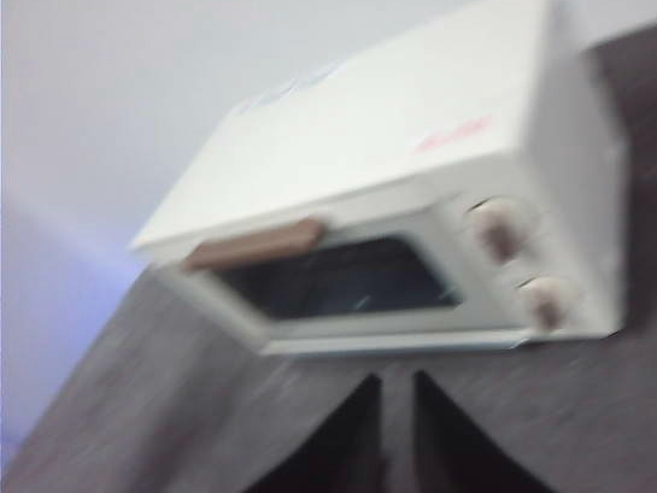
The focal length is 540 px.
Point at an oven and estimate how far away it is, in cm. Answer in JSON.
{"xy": [398, 129], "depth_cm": 34.6}
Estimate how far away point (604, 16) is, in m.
0.68
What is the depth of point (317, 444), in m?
0.09
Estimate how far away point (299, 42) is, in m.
0.76
